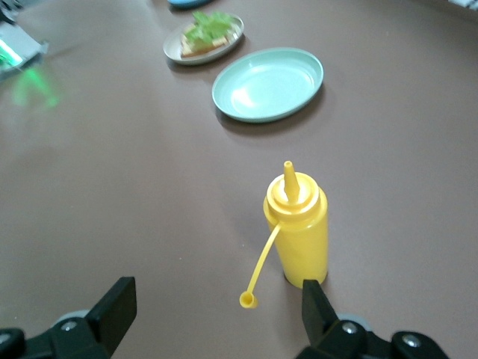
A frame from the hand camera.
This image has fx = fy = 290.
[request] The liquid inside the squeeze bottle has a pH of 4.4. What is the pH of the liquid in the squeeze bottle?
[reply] The liquid has a pH of 4.4.
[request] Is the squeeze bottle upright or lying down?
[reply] Upright
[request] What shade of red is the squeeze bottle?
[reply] It's yellow, not red.
[request] Give me the in-plane correction for aiming the gripper at the bottle at pixel (296, 232). I need it in centimetres.
[reply] 5.1 cm right, then 1.8 cm up.
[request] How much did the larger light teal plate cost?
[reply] Can't tell from the photo.
